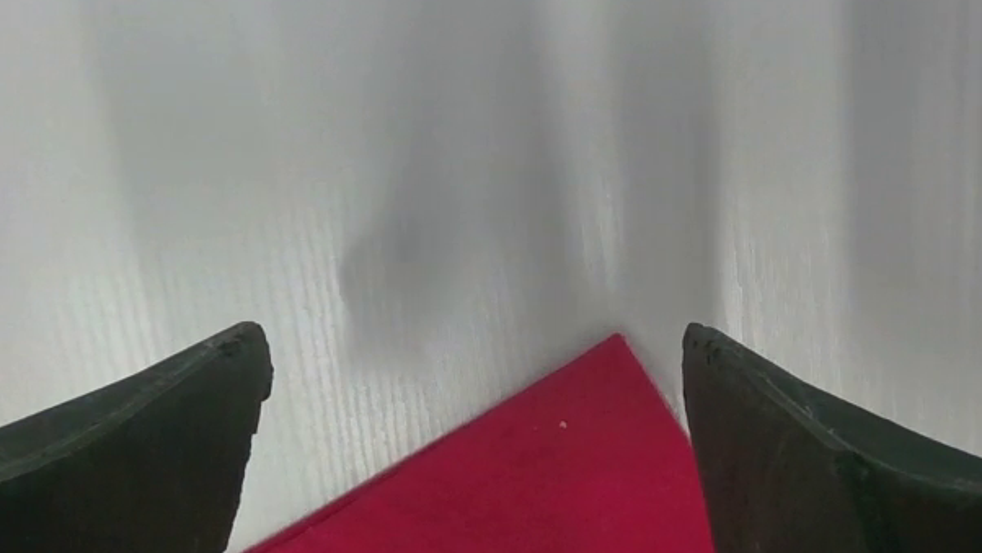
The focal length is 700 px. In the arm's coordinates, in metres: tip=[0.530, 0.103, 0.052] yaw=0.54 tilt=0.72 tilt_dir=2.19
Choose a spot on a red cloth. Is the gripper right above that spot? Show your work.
Red cloth: at (524, 544)
Going straight down, the gripper lands at: (481, 308)
Offset right in the image ≈ 0.011 m
Offset up in the image ≈ -0.067 m
Image right, in the arm's axes = (cos(yaw), sin(yaw)) = (cos(0.54), sin(0.54)) = (0.858, 0.514)
Image up, in the arm's axes = (-sin(yaw), cos(yaw)) = (-0.514, 0.858)
Move = offset right × image right + offset up × image up = 0.011 × (0.858, 0.514) + (-0.067) × (-0.514, 0.858) = (0.044, -0.052) m
New position = tip + move = (0.530, 0.103) + (0.044, -0.052) = (0.574, 0.051) m
Distance to move = √(0.044² + (-0.052)²) = 0.068 m
Lined up (within 0.02 m)? 0.068 ≥ 0.02, so no
